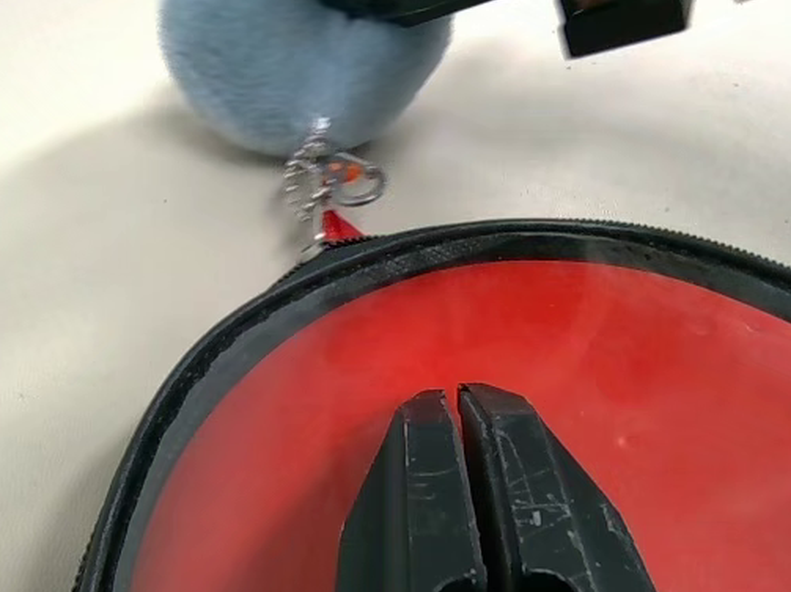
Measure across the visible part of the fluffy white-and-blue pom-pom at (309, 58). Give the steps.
Real size ~ 7.7 cm
Endpoints: (165, 58), (441, 58)
Size in the image = 441 - 165 = 276 px
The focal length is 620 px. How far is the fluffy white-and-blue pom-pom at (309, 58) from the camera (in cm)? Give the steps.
Depth = focal length * real size / size in the image = 620 * 7.7 / 276 = 17.3 cm
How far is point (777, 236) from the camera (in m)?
0.18
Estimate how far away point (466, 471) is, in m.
0.07
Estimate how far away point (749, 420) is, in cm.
11.4
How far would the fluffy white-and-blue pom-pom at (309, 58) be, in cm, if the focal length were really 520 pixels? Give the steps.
Depth = focal length * real size / size in the image = 520 * 7.7 / 276 = 14.5 cm
